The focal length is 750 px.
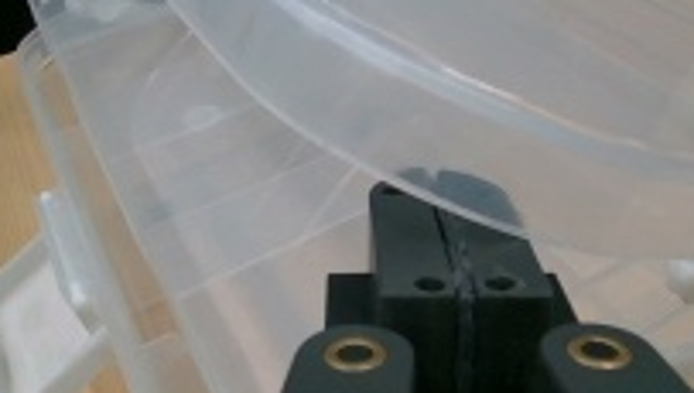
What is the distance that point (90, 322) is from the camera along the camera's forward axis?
219 millimetres

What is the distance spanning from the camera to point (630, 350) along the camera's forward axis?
2.74 inches

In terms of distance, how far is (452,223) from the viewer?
9.7 cm

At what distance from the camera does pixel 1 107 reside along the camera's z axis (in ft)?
1.679

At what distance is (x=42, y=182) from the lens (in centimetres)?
43.9

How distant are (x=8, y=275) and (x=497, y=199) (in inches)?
8.86

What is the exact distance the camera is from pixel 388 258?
8.7 cm

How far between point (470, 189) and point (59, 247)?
0.173 metres

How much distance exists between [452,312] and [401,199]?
0.031 m

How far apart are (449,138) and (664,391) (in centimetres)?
4.5

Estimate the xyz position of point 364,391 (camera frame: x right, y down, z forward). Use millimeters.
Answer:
(2, 17, 65)

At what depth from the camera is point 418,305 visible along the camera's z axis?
3.12 inches

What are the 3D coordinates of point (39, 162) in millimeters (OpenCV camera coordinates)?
(-186, -21, 456)

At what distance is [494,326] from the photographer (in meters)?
0.079

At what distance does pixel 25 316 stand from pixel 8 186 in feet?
0.677

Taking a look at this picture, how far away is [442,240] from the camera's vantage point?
0.092 metres

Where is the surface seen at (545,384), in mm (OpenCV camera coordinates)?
(18, 17, 68)
